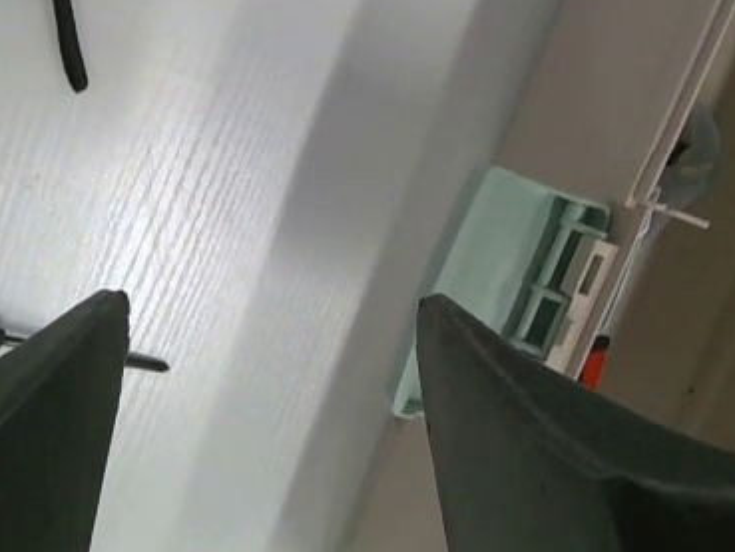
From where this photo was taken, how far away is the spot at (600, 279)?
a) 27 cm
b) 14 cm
a) 27 cm

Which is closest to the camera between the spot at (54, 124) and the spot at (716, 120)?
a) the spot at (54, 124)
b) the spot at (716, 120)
a) the spot at (54, 124)

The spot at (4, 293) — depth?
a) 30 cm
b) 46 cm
a) 30 cm

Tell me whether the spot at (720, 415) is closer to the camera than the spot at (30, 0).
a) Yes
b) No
b) No

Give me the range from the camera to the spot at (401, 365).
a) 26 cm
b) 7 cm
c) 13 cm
a) 26 cm

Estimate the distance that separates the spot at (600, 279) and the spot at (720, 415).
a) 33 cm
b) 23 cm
b) 23 cm

